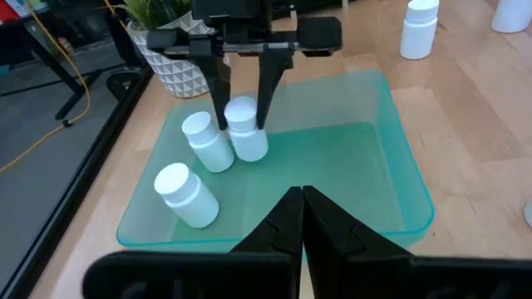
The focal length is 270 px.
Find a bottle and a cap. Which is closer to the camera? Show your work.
Bottle: pixel (179, 187), depth: about 24.3 cm
Cap: pixel (241, 108), depth: about 27.3 cm
Compare the depths: 24.3 < 27.3
Closer: bottle
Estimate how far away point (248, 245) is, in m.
0.061
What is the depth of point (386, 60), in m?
0.399
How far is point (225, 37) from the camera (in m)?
0.255
